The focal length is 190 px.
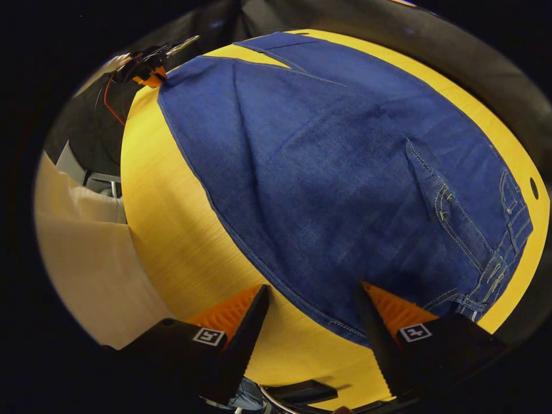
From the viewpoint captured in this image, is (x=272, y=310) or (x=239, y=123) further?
(x=239, y=123)

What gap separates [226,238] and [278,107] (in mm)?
162

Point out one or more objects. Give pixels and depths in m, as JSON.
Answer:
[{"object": "jeans", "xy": [344, 172], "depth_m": 0.146}]

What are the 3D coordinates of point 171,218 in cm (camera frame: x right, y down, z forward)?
(-11.5, 1.2, 17.9)

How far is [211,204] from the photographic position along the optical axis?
167mm

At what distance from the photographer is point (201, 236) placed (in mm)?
165

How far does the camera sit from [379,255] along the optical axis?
0.407ft

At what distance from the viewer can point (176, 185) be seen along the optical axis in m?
0.188

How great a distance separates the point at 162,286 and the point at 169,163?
0.540ft

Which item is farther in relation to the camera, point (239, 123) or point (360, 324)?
point (239, 123)

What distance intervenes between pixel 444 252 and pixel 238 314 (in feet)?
0.569

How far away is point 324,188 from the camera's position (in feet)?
0.480

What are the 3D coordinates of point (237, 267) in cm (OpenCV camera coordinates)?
(-3.5, 5.9, 15.1)

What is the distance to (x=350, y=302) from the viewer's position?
0.387 feet

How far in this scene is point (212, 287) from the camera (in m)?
0.150

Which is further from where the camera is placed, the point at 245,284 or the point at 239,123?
the point at 239,123

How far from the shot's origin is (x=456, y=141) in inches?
4.90

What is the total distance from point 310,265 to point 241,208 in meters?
0.079
